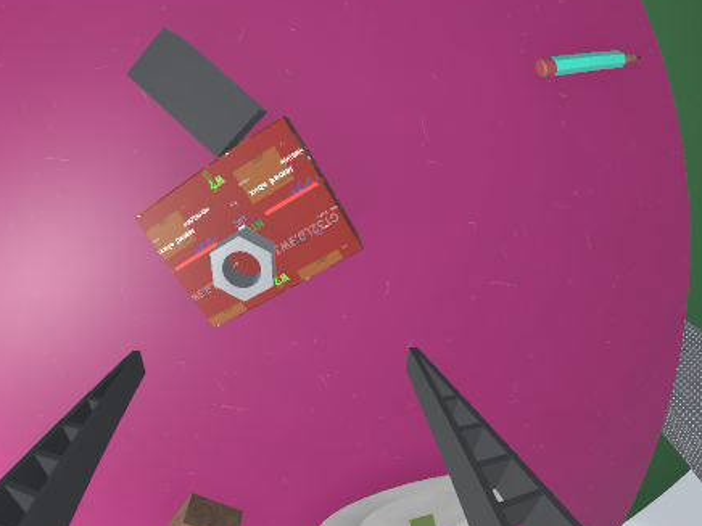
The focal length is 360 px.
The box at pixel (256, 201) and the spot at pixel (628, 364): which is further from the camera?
The spot at pixel (628, 364).

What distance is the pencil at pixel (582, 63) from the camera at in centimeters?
~15.1 cm.

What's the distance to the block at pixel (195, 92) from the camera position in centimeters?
~12.7 cm.

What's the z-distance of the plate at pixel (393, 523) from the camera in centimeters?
~29.6 cm.

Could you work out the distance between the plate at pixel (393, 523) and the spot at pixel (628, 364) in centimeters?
~26.8 cm.

